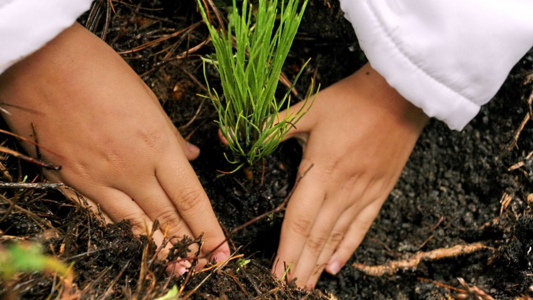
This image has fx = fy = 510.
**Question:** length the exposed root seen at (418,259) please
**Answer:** around 9.0 cm

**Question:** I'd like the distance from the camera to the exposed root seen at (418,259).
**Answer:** around 33.5 cm

